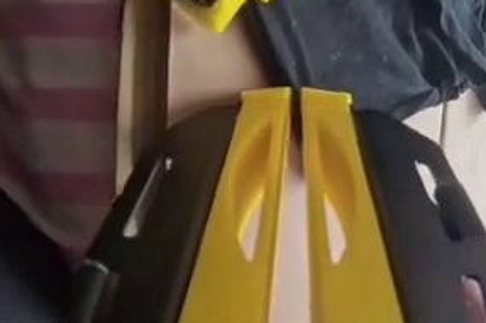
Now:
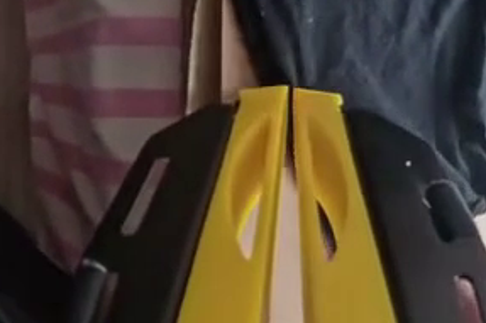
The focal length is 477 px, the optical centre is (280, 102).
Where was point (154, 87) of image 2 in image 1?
out of view
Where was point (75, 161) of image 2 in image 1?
out of view
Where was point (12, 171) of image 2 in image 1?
out of view
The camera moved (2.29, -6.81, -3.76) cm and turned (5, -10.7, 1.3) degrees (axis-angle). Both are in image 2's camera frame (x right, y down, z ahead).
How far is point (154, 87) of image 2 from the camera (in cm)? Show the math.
In image 1: out of view, so can't triangulate
Estimated depth ~ 29.5 cm
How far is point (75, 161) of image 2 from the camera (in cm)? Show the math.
In image 1: out of view, so can't triangulate
Estimated depth ~ 35.9 cm
